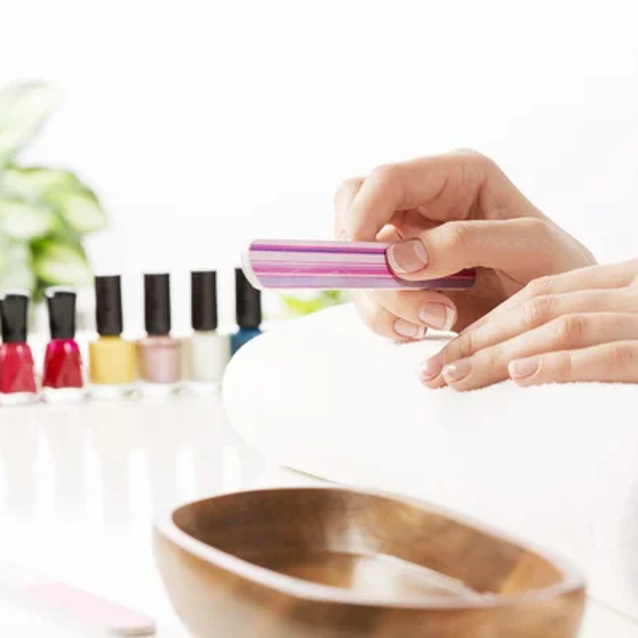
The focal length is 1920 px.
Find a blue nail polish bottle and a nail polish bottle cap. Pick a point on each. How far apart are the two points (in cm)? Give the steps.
Blue nail polish bottle: at (246, 311), depth ≈ 124.6 cm
Nail polish bottle cap: at (157, 303), depth ≈ 121.5 cm
Gap in the image plane ≈ 5.5 cm
Depth gap = 124.6 - 121.5 = 3.1 cm
Straight-line distance = √(gap in the image plane² + depth gap²) = √(5.5² + 3.1²) = 6.3 cm
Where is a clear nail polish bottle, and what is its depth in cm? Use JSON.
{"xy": [204, 337], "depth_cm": 122.8}
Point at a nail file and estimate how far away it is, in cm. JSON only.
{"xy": [334, 267], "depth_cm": 87.7}
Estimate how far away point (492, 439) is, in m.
0.801
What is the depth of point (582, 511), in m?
0.753
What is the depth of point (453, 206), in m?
1.028
